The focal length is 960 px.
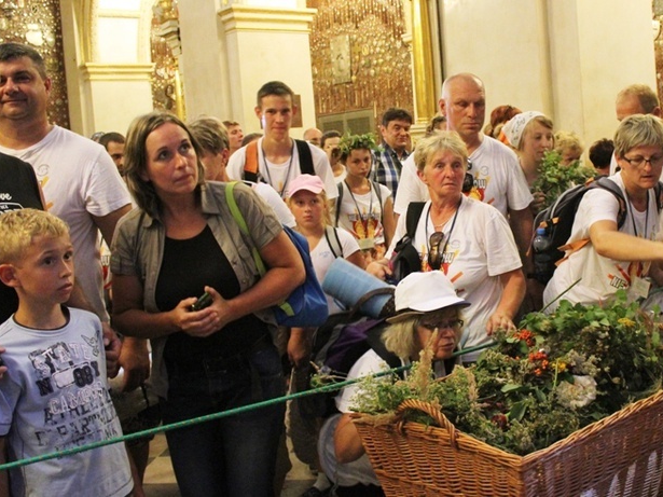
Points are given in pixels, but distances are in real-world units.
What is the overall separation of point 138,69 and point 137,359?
13.8 m

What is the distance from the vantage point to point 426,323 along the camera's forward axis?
349 cm

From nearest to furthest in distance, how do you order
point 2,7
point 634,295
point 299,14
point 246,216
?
point 246,216
point 634,295
point 299,14
point 2,7

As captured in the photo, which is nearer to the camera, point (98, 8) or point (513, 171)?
point (513, 171)

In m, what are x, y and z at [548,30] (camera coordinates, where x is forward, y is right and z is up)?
(8.26, 1.87, 1.88)

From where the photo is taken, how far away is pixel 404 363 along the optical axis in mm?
3520

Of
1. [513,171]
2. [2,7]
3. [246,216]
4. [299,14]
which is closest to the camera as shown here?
[246,216]

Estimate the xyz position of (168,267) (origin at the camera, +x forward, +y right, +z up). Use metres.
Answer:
(3.28, -0.56, -0.07)

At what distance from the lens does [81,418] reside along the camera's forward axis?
9.82 feet

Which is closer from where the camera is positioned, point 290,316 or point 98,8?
point 290,316

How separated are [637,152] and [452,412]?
195cm

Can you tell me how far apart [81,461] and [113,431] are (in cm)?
18

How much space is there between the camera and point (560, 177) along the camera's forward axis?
541 cm

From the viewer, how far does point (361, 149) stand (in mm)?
6594

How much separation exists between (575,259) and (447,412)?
1.77 m

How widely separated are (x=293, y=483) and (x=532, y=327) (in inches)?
89.9

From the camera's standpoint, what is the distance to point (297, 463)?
5.41m

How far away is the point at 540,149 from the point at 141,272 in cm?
319

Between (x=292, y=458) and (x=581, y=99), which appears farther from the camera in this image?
(x=581, y=99)

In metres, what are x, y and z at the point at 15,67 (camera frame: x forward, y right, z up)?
(3.50, -1.16, 0.66)

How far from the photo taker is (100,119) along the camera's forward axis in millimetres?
16473

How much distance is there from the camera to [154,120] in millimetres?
3340

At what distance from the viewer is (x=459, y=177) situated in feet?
14.2
